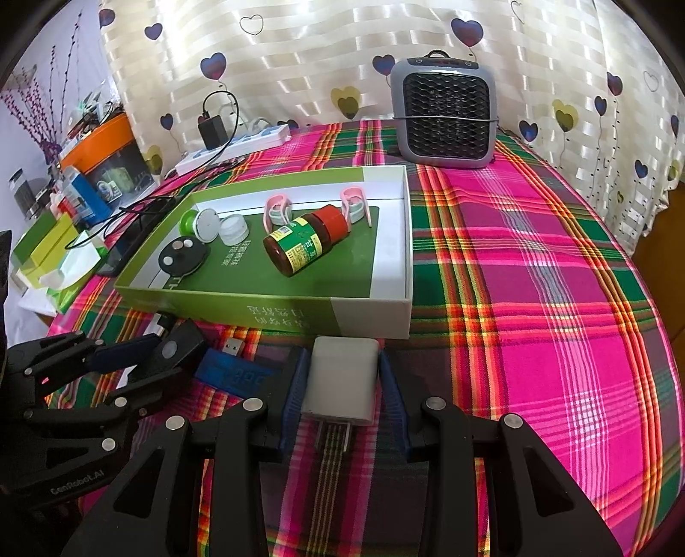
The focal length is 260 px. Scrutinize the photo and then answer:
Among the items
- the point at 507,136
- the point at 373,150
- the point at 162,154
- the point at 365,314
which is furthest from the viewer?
the point at 162,154

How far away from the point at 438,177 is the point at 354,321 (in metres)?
0.20

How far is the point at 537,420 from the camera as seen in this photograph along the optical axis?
3.65 inches

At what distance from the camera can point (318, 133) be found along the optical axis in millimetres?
436

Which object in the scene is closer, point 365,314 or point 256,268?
point 365,314

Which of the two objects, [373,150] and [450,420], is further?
[373,150]

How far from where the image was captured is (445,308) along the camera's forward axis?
0.486 feet

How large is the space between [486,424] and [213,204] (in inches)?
12.10

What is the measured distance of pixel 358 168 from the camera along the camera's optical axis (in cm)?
21.1

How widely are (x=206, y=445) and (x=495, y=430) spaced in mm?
91

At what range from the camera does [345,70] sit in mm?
375

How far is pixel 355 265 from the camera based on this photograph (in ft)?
0.59

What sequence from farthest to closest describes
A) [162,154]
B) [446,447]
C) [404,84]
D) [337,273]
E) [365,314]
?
1. [162,154]
2. [404,84]
3. [337,273]
4. [365,314]
5. [446,447]

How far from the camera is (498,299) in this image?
0.14m

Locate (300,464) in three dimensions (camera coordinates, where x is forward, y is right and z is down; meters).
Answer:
(0.104, -0.019, 0.084)

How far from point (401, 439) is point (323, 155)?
0.36m

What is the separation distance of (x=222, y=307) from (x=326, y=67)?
489 mm

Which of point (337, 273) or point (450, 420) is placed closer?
point (450, 420)

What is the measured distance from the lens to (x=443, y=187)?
23.5 centimetres

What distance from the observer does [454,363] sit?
125mm

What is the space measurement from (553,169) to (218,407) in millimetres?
466

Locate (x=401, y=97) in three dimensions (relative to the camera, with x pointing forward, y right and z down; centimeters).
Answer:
(21.9, 6.4, -19.8)

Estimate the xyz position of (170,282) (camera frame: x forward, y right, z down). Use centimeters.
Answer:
(20.6, -15.7, -0.4)
